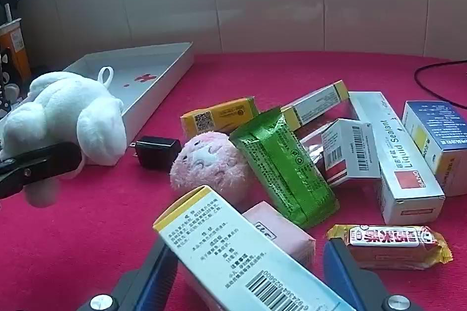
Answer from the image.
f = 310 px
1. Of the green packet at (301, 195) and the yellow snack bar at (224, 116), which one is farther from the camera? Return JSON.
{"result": "yellow snack bar"}
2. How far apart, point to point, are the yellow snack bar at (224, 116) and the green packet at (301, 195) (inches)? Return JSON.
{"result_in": 4.6}
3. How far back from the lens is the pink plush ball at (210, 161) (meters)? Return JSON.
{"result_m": 0.232}
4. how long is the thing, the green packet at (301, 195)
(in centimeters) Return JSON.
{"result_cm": 9.4}
